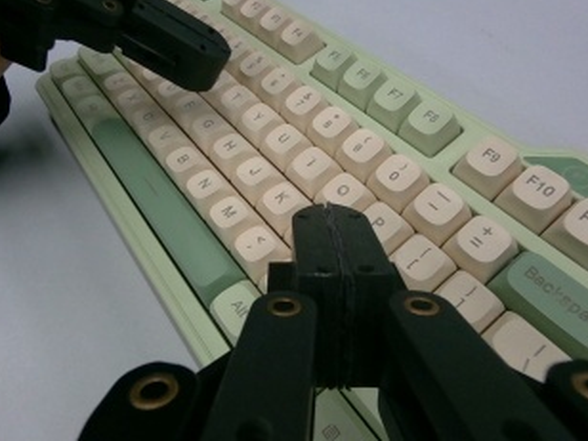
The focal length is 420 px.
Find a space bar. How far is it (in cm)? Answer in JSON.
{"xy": [212, 273], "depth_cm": 14.6}
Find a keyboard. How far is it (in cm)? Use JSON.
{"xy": [518, 230], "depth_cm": 14.1}
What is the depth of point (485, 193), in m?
0.150
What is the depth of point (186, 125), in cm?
19.9
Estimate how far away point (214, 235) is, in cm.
16.3
